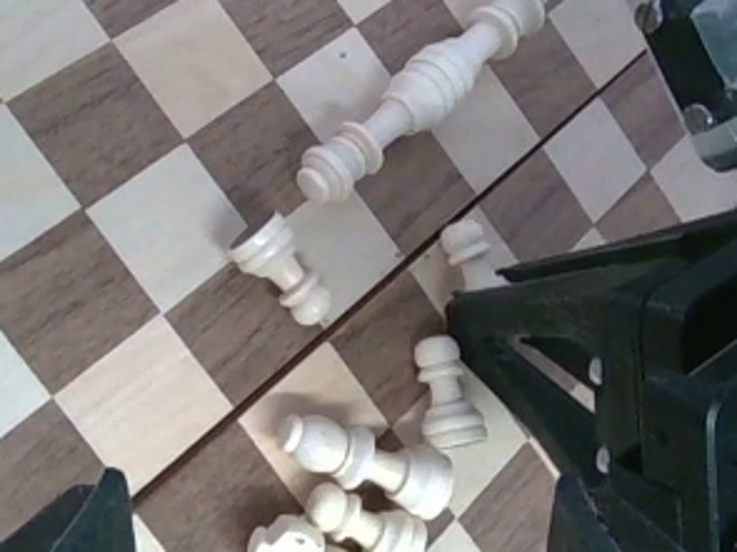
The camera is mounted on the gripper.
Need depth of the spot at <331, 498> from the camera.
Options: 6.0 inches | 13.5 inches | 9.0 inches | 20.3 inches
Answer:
9.0 inches
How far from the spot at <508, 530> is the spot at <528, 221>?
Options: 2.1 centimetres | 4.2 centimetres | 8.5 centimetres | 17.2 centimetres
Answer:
8.5 centimetres
